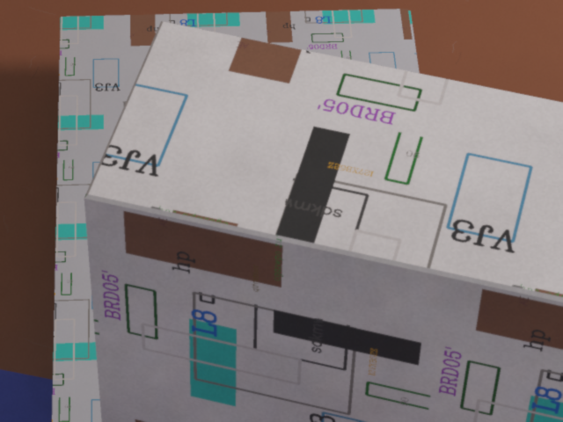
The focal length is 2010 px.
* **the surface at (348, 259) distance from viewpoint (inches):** 18.0
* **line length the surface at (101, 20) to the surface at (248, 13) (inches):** 2.3
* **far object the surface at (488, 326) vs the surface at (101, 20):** surface at (101, 20)
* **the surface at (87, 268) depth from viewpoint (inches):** 27.6
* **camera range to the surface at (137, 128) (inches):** 18.8
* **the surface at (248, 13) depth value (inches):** 31.0
